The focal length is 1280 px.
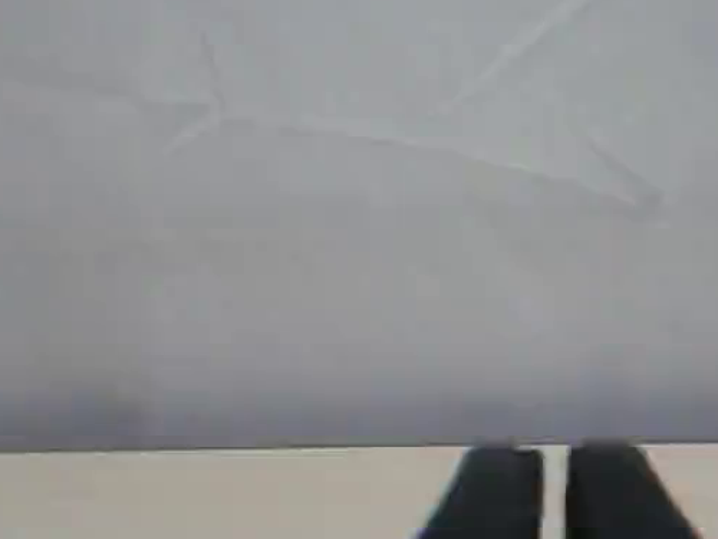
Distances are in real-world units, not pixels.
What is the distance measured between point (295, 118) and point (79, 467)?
22.3 cm

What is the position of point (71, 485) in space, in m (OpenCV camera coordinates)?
(-0.149, 0.113, 0.705)

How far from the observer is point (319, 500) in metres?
0.667

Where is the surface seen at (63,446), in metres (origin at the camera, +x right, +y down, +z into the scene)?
(-0.174, 0.106, 0.805)

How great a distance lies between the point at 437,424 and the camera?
2.538 ft

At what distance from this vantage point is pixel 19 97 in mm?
746

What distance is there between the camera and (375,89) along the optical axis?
722 millimetres

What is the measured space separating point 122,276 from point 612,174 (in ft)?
0.948

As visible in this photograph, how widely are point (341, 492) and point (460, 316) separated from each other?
0.443 ft

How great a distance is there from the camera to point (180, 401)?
78.8cm

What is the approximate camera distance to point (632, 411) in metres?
0.756

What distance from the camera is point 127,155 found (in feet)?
2.458

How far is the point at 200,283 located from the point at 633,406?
0.870 ft

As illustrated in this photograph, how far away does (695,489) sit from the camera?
25.89 inches

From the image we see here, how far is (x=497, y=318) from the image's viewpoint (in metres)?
0.751

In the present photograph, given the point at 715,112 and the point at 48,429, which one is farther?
the point at 48,429

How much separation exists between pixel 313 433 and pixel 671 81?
297 millimetres

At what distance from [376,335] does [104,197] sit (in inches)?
6.82

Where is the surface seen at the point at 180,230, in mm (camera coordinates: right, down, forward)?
(-101, -22, 759)
